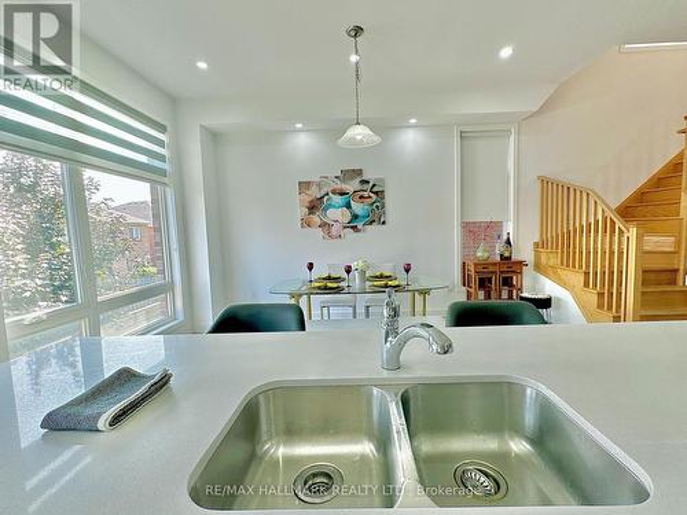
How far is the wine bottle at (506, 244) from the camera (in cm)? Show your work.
Endpoints: (507, 232), (507, 260)
Actual size ≈ 36.0 cm
Apparent size = 260 - 232 = 28 px
Focal length ≈ 320 px
Distance = focal length · actual size / apparent size = 320 · 36.0 / 28 = 411.4 cm
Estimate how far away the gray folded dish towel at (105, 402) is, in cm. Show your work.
Endpoints: (62, 431), (165, 369)
Actual size ≈ 27.0 cm
Apparent size = √((165 - 62)² + (431 - 369)²) = 120 px
Distance = focal length · actual size / apparent size = 320 · 27.0 / 120 = 72.0 cm
